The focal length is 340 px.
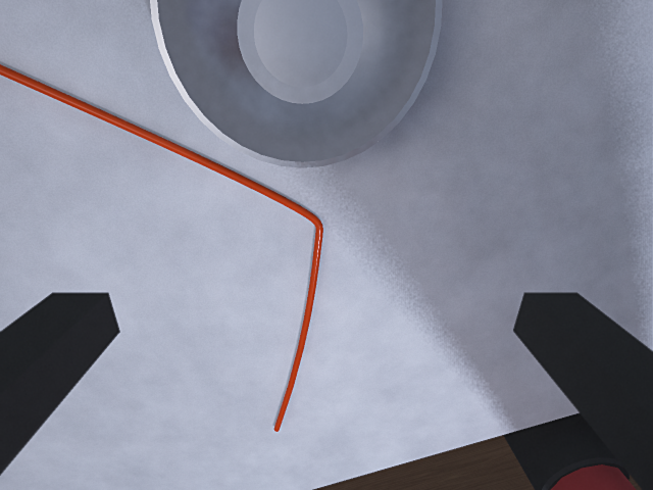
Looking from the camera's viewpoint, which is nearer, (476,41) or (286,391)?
(476,41)

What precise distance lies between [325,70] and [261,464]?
347mm

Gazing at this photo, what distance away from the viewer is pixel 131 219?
0.724 ft

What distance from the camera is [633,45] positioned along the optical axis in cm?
19.5

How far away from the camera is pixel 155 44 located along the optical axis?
18.2 centimetres

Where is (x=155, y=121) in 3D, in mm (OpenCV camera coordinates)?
(-100, -72, 197)

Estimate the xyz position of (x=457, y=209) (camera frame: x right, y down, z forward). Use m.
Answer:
(0.090, -0.024, 0.230)

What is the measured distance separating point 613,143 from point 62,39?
330 millimetres

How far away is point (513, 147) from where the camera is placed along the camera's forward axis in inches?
8.46

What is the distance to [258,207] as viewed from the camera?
0.22 meters

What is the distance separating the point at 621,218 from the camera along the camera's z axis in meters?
0.24

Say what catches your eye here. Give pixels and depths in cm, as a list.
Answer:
- bowl (298,70): 18.7 cm

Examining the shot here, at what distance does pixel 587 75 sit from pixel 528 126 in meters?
0.04

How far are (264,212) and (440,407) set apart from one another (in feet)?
0.79

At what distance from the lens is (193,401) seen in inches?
11.38

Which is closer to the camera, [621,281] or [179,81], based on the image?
[179,81]

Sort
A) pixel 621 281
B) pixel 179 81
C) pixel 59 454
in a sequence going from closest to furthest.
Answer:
pixel 179 81
pixel 621 281
pixel 59 454

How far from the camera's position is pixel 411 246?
0.787ft
